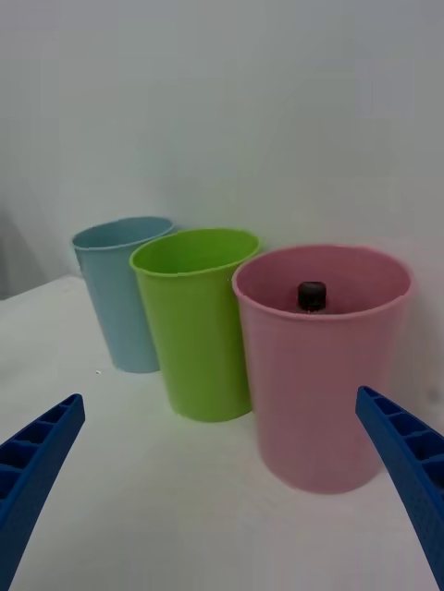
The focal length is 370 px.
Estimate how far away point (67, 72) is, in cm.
66.5
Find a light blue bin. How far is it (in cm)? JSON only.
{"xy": [104, 257], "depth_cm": 49.8}
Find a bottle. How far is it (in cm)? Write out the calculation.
Position in the image: (309, 296)
Edge pixels: (298, 297), (326, 297)
Span in pixels = 326 - 298 = 28 px
Physical span ~ 2.9 cm
Distance from the camera = focal length * physical span / span in pixels = 370 * 2.9 / 28 = 38.3 cm
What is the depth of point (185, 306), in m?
0.405
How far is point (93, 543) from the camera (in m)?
0.359
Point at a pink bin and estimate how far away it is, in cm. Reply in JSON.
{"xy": [304, 384], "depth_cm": 31.8}
